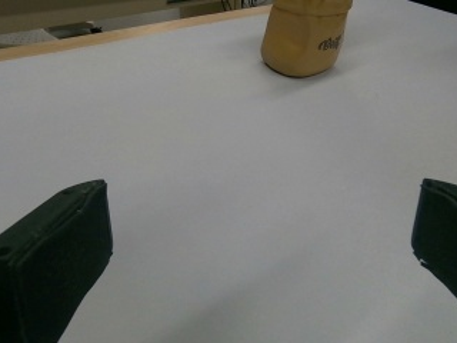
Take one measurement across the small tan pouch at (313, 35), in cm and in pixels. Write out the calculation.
Real size ≈ 7.7 cm
Endpoints: (267, 24), (341, 43)
Apparent size = √((341 − 267)² + (43 − 24)²) = 76 px
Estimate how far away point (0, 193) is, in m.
0.19
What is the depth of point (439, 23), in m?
0.47
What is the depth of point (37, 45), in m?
0.40
